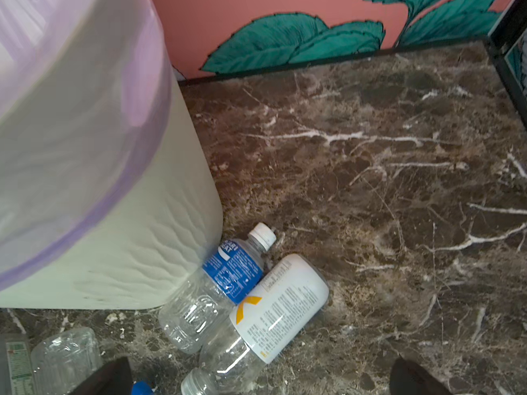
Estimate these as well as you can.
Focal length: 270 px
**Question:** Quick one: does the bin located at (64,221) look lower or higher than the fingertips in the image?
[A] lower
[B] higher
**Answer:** B

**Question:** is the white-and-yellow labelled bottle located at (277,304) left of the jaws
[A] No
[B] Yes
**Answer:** A

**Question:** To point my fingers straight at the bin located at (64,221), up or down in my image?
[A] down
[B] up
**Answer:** B

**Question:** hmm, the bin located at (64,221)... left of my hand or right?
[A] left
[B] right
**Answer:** A

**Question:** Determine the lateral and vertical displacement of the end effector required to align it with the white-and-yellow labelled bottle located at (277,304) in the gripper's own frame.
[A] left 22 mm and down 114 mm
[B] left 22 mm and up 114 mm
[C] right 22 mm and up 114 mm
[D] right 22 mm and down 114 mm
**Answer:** D

